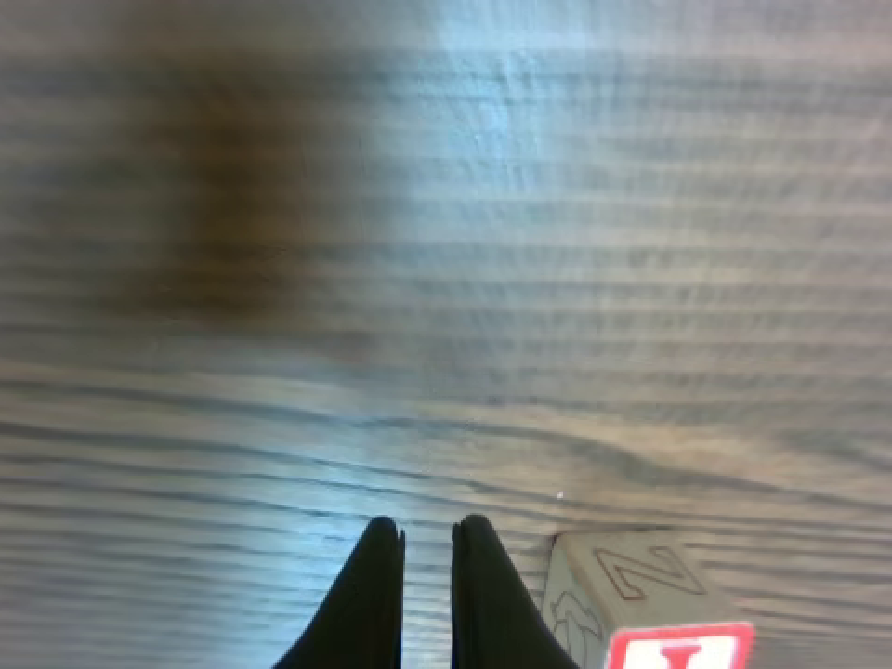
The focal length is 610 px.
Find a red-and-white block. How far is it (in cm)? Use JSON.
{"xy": [634, 612], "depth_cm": 11.7}
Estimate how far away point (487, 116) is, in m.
0.109
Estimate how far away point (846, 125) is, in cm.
12.0
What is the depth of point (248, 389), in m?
0.118
